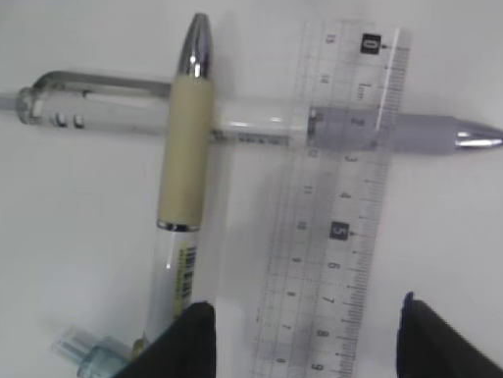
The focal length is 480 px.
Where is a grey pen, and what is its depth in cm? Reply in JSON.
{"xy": [66, 99], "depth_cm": 13.8}
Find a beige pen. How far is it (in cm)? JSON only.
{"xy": [183, 175], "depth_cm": 12.4}
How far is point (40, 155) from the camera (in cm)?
14.7
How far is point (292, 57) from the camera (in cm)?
13.8
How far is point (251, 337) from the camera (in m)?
0.149
